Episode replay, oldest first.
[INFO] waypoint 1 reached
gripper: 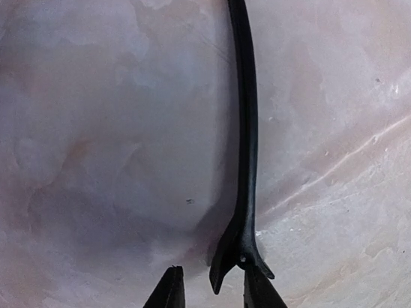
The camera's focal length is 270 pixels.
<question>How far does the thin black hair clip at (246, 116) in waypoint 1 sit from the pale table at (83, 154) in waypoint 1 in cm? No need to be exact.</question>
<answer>6 centimeters</answer>
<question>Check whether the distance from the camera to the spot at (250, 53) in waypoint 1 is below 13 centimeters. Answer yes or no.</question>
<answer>yes</answer>
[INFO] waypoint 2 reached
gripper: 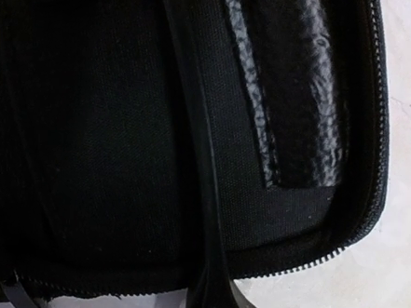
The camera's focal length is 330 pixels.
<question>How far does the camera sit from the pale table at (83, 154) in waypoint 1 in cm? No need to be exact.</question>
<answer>10 centimeters</answer>
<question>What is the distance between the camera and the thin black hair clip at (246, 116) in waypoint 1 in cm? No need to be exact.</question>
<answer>9 centimeters</answer>
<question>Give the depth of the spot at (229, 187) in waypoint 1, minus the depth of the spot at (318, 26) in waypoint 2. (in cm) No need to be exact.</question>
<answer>3 centimeters</answer>
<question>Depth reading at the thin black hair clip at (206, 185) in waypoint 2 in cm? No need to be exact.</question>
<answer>8 centimeters</answer>
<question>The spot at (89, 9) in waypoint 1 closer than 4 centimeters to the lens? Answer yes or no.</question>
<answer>no</answer>
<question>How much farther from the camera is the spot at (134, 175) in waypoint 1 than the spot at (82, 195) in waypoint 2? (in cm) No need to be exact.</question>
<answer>2 centimeters</answer>
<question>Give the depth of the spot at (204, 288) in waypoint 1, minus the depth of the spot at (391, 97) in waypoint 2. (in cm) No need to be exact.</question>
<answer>3 centimeters</answer>
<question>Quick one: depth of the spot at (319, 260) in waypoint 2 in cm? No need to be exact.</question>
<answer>10 centimeters</answer>
